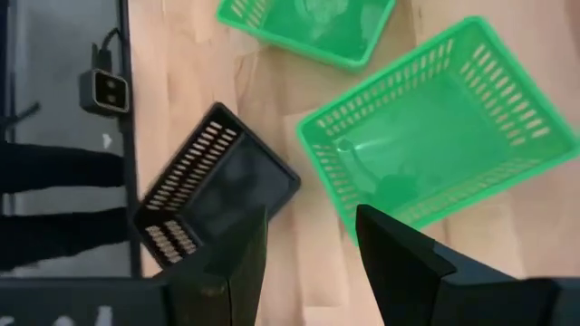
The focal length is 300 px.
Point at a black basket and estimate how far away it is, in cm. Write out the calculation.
Pixel: (227, 177)
Edges: (153, 255), (261, 141)
Apparent size = √((261 − 153)² + (255 − 141)²) = 157 px
True size ≈ 15.2 cm
Distance = focal length × true size ÷ apparent size = 300 × 15.2 ÷ 157 = 29.0 cm
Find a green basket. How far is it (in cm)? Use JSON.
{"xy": [448, 128], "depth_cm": 25.3}
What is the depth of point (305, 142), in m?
0.234
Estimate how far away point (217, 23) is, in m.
0.344
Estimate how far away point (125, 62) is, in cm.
38.6
